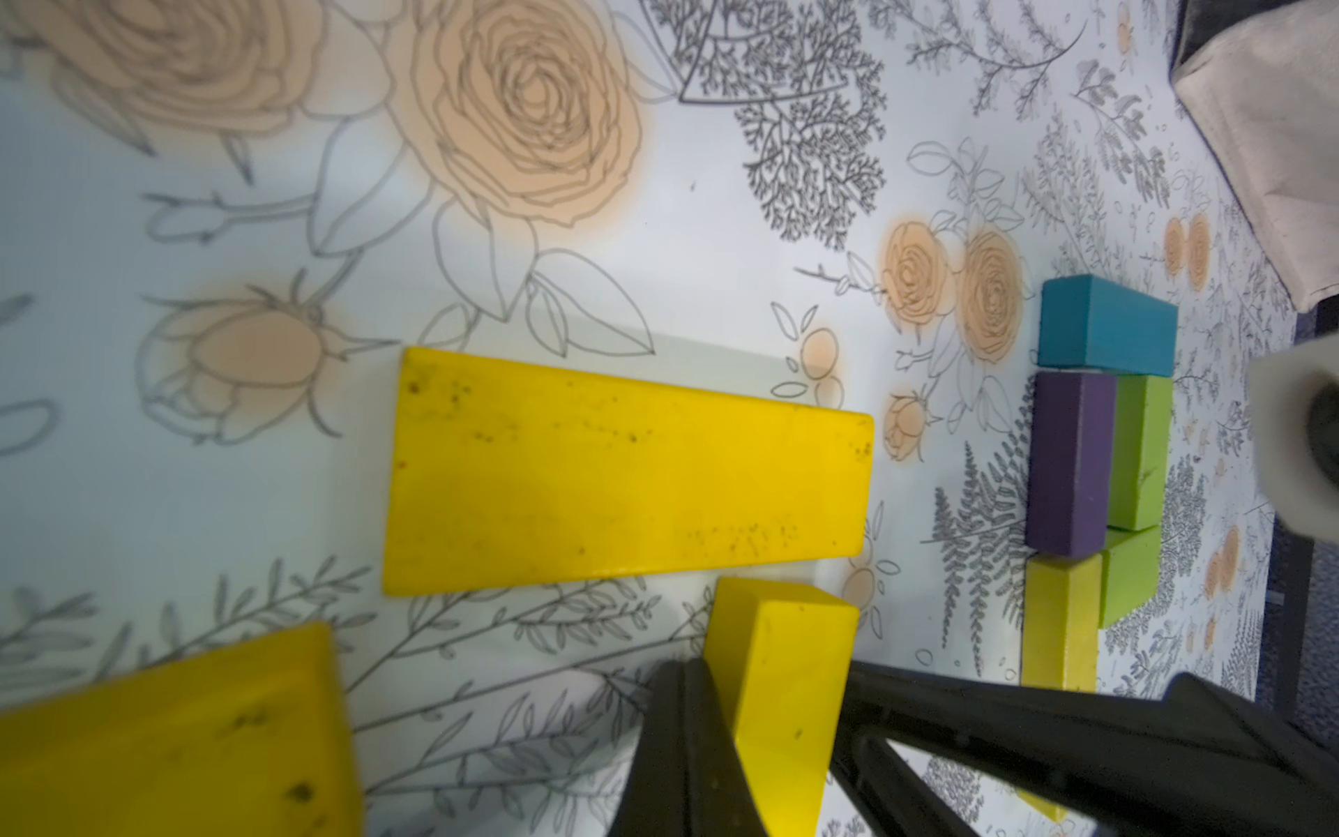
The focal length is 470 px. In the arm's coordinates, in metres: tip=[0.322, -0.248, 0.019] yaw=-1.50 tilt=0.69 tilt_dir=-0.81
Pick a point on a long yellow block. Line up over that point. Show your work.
Long yellow block: pixel (622, 471)
Going straight down, the gripper lands at: (670, 676)
Error right in the picture ≈ -0.017 m
Error up in the picture ≈ 0.043 m
Picture right, in the arm's axes = (cos(yaw), sin(yaw)) = (cos(-1.50), sin(-1.50)) = (0.071, -0.997)
Picture up, in the arm's axes = (-sin(yaw), cos(yaw)) = (0.997, 0.071)
Move = error right × picture right + error up × picture up = -0.017 × (0.071, -0.997) + 0.043 × (0.997, 0.071) = (0.042, 0.020) m
Goal = tip + move = (0.322, -0.248) + (0.042, 0.020) = (0.364, -0.228) m
Length of the move = √(0.042² + 0.020²) = 0.047 m
Already lined up (within 0.02 m)? 0.047 ≥ 0.02, so no
